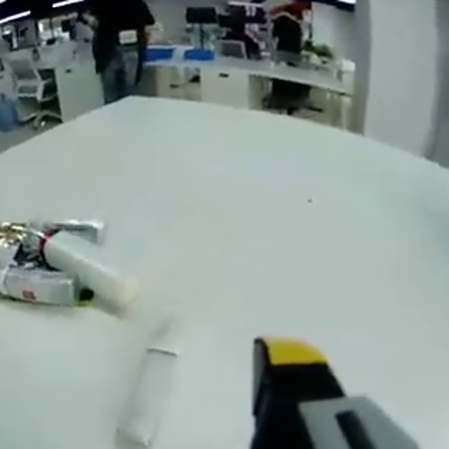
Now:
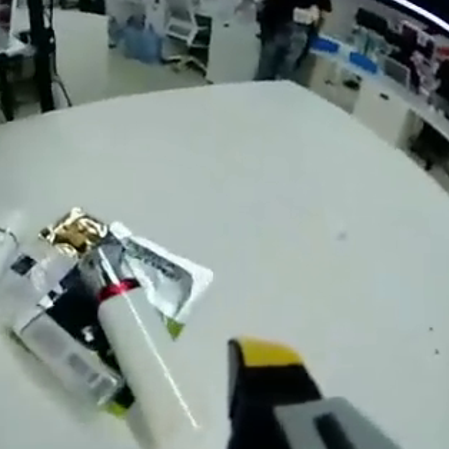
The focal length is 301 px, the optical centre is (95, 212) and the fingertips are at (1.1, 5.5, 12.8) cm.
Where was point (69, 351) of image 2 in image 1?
[38, 274]
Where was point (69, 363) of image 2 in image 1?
[42, 279]
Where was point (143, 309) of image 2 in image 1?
[71, 238]
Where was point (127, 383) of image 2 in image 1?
[81, 280]
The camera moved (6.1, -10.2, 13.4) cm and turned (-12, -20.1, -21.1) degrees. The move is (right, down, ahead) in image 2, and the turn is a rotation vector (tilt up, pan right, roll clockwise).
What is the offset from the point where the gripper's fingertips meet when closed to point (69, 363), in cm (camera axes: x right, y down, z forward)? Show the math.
Match in image 1: (42, 279)
Lens distortion: too large to triangulate
Depth ~ 18.5 cm
Right of the camera ~ -1.8 cm
Down from the camera ~ 10.3 cm
Offset = (right, down, depth) - fingertips = (-1.8, 10.3, 18.5) - (1.1, 5.5, 12.8) = (-2.9, 4.8, 5.7) cm
Between the fingers? no
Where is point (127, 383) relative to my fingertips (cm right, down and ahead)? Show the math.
Match in image 1: (81, 280)
Lens distortion: too large to triangulate
Depth ~ 18.5 cm
Right of the camera ~ 2.2 cm
Down from the camera ~ 12.0 cm
Offset = (right, down, depth) - fingertips = (2.2, 12.0, 18.5) - (1.1, 5.5, 12.8) = (1.1, 6.5, 5.7) cm
Between the fingers? no
